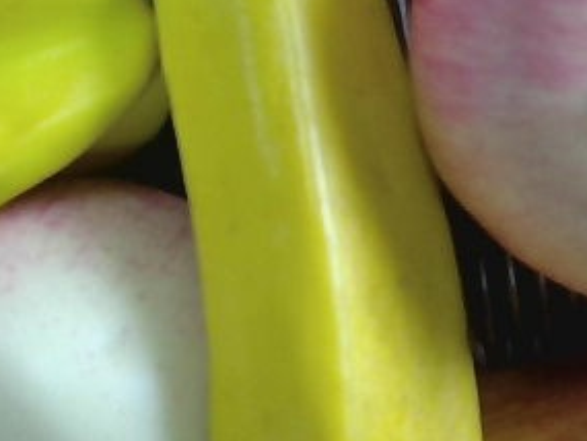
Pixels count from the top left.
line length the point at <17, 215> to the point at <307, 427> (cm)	6.3
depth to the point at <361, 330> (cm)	12.1
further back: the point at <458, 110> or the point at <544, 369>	point at <544, 369>
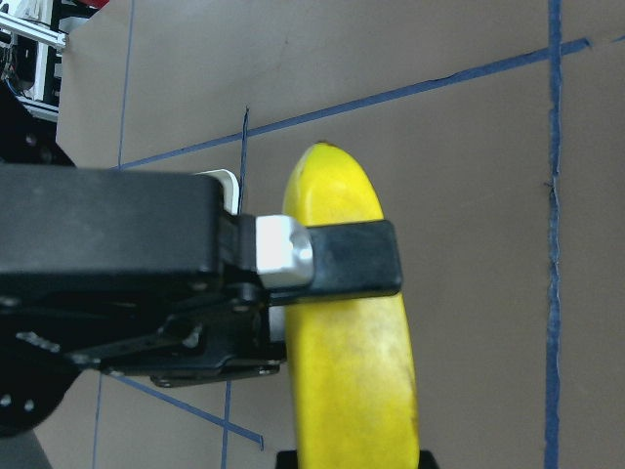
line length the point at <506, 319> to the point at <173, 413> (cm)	53.3
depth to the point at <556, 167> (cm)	35.6
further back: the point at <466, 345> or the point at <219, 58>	point at <219, 58>
